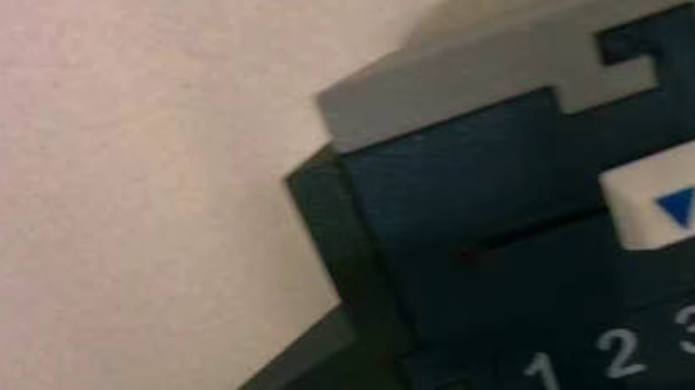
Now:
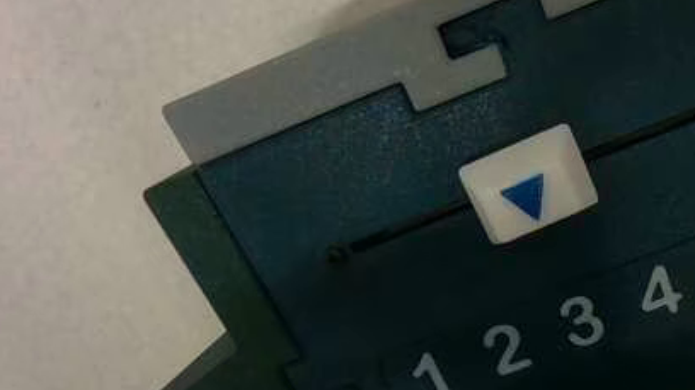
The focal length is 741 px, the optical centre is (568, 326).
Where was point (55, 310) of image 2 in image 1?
[122, 287]
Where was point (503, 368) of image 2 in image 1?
[614, 371]
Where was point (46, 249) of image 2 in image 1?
[119, 226]
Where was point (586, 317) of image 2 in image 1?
out of view
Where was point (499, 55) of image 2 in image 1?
[652, 65]
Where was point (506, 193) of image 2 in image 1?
[656, 202]
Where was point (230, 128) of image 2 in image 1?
[379, 120]
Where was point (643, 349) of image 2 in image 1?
out of view
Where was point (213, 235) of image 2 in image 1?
[348, 225]
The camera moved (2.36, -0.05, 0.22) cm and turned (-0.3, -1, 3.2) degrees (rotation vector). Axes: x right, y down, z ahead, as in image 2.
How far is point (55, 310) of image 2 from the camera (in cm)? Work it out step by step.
Match in image 1: (122, 287)
Lens distortion: small
Without the rotation = (122, 287) rotated by (0.3, 1, -3.2) degrees = (138, 308)
Disparity in x = 138 - 55 = 83 px
Pixels from centre = 138 - 568 = -430 px
Depth = (focal length × move right - pixels from centre × move ahead) / disparity = (741 × 2.36 - (-430) × 0.22) / 83 = (1748.76 - (-94.6)) / 83 = 1843.36 / 83 = 22.2 cm
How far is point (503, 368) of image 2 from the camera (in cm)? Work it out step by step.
Match in image 1: (614, 371)
Lens distortion: small
Without the rotation = (614, 371) rotated by (0.3, 1, -3.2) degrees = (629, 364)
Disparity in x = 629 - 503 = 126 px
Pixels from centre = 629 - 568 = 61 px
Depth = (focal length × move right - pixels from centre × move ahead) / disparity = (741 × 2.36 - 61 × 0.22) / 126 = (1748.76 - 13.42) / 126 = 1735.34 / 126 = 13.8 cm
